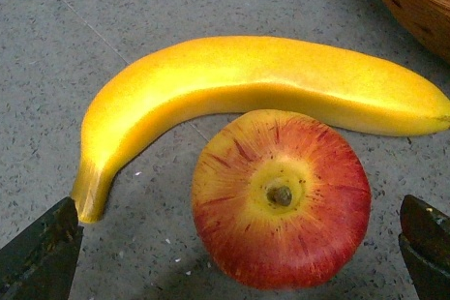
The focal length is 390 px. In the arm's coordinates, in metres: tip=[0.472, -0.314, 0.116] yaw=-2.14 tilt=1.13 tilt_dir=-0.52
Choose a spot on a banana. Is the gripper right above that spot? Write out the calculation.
Banana: at (264, 80)
Spot straight below the gripper: (230, 240)
Offset right in the image ≈ 0.020 m
Offset up in the image ≈ 0.080 m
Image right, in the arm's axes = (cos(yaw), sin(yaw)) = (cos(-2.14), sin(-2.14)) = (-0.539, -0.842)
Image up, in the arm's axes = (-sin(yaw), cos(yaw)) = (0.842, -0.539)
Move = offset right · image right + offset up · image up = 0.020 · (-0.539, -0.842) + 0.080 · (0.842, -0.539) = (0.057, -0.060) m
New position = tip + move = (0.472, -0.314) + (0.057, -0.060) = (0.529, -0.374) m
Length of the move = √(0.057² + (-0.060)²) = 0.083 m
Lined up (within 0.02 m)? 0.083 ≥ 0.02, so no
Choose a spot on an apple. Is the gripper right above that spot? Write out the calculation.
Apple: at (282, 198)
Spot straight below the gripper: (230, 240)
Offset right in the image ≈ 0.019 m
Offset up in the image ≈ 0.012 m
Image right, in the arm's axes = (cos(yaw), sin(yaw)) = (cos(-2.14), sin(-2.14)) = (-0.539, -0.842)
Image up, in the arm's axes = (-sin(yaw), cos(yaw)) = (0.842, -0.539)
Move = offset right · image right + offset up · image up = 0.019 · (-0.539, -0.842) + 0.012 · (0.842, -0.539) = (0.000, -0.022) m
New position = tip + move = (0.472, -0.314) + (0.000, -0.022) = (0.472, -0.336) m
Length of the move = √(0.000² + (-0.022)²) = 0.022 m
Lined up (within 0.02 m)? 0.022 ≥ 0.02, so no
